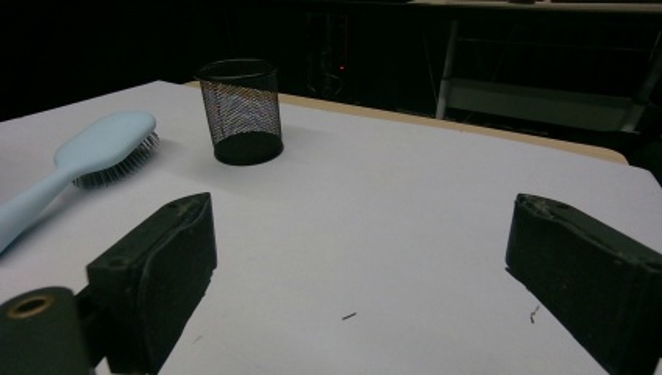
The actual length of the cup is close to 12.3 cm.
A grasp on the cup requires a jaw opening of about 7.6 cm.
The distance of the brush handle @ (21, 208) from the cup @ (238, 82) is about 21.1 cm.
